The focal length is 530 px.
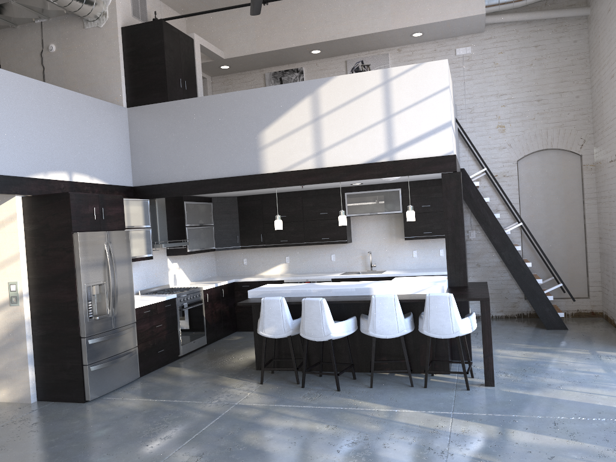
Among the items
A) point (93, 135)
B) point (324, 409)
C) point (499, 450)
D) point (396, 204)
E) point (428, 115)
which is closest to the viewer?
point (499, 450)

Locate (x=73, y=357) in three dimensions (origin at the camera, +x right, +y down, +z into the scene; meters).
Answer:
(-2.43, 1.22, 5.53)

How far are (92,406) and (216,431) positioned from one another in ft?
5.45

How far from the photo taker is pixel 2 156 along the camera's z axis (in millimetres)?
5434

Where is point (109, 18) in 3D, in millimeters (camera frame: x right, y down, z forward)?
(-2770, -3087, 7455)

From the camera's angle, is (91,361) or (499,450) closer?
(499,450)

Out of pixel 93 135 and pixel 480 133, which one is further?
pixel 480 133

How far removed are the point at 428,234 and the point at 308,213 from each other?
77.4 inches

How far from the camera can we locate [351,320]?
558cm

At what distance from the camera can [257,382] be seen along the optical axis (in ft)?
19.3

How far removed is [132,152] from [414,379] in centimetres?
484

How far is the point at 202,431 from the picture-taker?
14.8 feet

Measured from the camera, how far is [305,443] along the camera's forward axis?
13.5 ft

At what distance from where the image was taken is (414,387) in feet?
17.5

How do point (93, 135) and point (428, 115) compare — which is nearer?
point (428, 115)

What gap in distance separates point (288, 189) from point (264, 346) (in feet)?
10.8

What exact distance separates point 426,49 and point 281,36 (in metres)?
2.40

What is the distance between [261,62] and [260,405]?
251 inches

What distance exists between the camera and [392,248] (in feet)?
28.7

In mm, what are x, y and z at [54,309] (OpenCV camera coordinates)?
(-2655, 736, 5585)

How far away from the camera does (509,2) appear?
311 inches

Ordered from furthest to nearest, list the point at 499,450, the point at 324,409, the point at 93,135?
the point at 93,135
the point at 324,409
the point at 499,450

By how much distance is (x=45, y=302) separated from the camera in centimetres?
561
